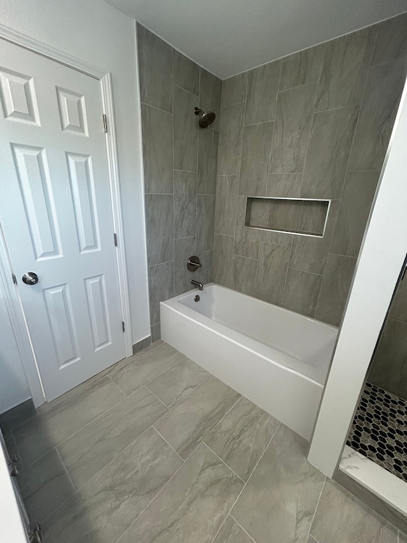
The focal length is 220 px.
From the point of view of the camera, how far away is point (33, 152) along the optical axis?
1189mm

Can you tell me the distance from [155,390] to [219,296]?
3.85ft

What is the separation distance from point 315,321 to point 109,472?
1743 mm

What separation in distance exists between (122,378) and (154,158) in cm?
176

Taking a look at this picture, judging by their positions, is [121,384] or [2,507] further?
[121,384]

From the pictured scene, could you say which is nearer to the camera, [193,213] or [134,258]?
[134,258]

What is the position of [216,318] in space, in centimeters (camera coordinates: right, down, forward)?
(15, 54, 254)

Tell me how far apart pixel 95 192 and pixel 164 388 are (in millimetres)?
1496

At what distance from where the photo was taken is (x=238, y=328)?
2.37 meters

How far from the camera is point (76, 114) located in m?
1.30

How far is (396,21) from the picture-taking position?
127 cm

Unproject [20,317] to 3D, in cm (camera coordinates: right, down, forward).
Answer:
(-108, 27, 129)

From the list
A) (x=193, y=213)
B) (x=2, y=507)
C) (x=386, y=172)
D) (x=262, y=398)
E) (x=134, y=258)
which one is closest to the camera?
(x=2, y=507)

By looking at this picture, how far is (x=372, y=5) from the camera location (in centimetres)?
120

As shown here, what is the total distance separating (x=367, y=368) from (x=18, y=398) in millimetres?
1961

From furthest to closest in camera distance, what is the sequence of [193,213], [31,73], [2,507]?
[193,213] → [31,73] → [2,507]

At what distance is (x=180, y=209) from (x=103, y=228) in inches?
28.3

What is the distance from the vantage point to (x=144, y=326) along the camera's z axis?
203 cm

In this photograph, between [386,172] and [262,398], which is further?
[262,398]

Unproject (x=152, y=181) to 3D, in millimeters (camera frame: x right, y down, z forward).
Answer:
(-401, -711, 1737)

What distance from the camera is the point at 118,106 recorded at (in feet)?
4.77

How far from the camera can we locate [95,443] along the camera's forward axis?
1298 mm

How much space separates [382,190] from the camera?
0.76 metres
